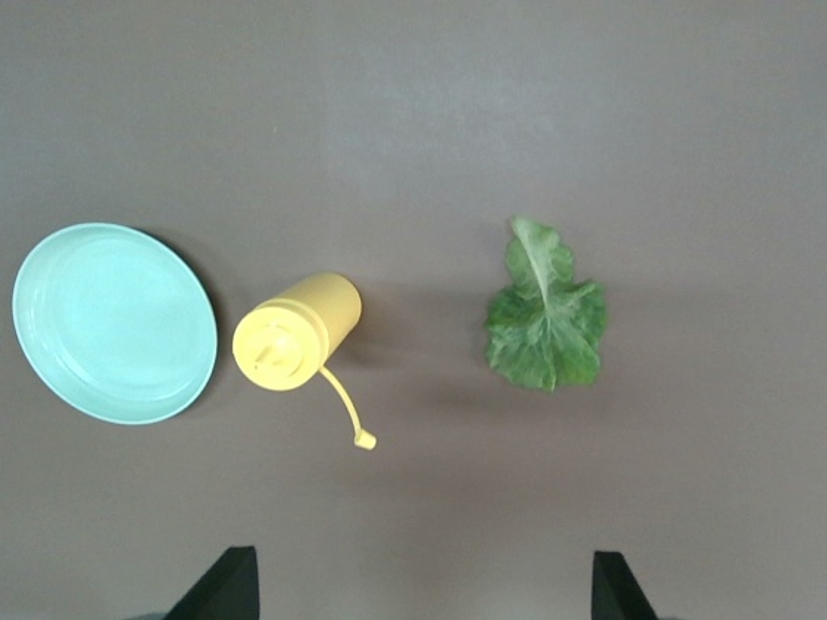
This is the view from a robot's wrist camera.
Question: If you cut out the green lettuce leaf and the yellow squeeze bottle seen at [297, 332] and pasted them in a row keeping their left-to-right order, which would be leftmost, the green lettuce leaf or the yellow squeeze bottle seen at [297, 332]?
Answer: the yellow squeeze bottle

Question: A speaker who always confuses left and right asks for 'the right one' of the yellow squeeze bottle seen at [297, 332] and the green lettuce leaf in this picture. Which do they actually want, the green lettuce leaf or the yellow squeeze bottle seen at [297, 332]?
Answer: the yellow squeeze bottle

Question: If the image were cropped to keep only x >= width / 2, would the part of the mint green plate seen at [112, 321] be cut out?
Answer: yes

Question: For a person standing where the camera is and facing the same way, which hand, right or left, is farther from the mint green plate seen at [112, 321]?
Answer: right

